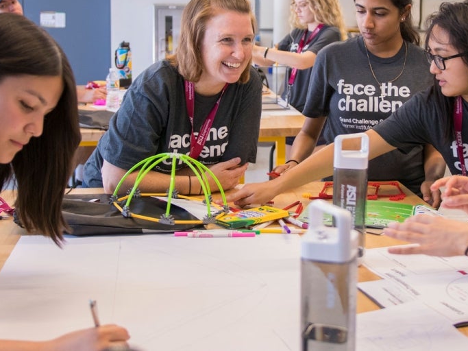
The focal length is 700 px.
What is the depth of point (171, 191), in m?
2.043
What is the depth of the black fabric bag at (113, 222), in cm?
189.0
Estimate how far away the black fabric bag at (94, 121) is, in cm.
381.0
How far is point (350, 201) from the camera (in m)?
1.646
